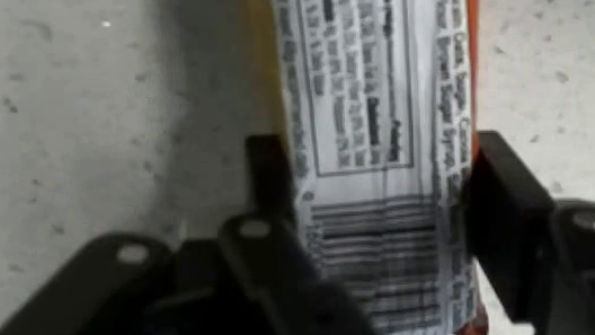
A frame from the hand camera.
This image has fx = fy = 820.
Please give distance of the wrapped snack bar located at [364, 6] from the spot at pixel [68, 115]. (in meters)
Approx. 0.082 meters.
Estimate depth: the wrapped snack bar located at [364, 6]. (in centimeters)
Approx. 14.4 centimeters.
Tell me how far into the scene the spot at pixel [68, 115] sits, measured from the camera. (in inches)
Approx. 7.5 inches.
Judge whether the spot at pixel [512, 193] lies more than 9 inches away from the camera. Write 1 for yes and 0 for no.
0
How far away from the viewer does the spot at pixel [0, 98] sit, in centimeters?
Approx. 18.7 centimeters.
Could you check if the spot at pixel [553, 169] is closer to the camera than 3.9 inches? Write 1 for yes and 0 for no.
0
